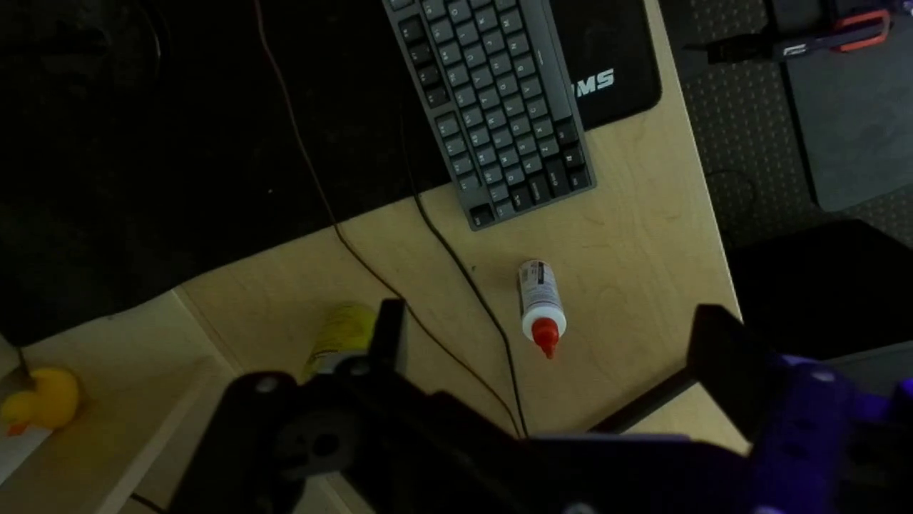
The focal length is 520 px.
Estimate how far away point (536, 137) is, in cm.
48.1
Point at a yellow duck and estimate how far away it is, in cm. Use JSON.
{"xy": [53, 396], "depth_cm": 63.1}
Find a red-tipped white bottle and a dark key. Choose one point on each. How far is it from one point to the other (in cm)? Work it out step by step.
Red-tipped white bottle: at (539, 290), depth ≈ 50.6 cm
Dark key: at (482, 215), depth ≈ 50.7 cm
Offset in the image plane ≈ 9.1 cm
Depth offset = 50.7 - 50.6 = 0.1 cm
Total distance = sqrt(offset in the image plane^2 + depth offset^2) = sqrt(9.1^2 + 0.1^2) = 9.1 cm
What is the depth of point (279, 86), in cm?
49.9
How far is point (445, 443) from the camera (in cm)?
8.5
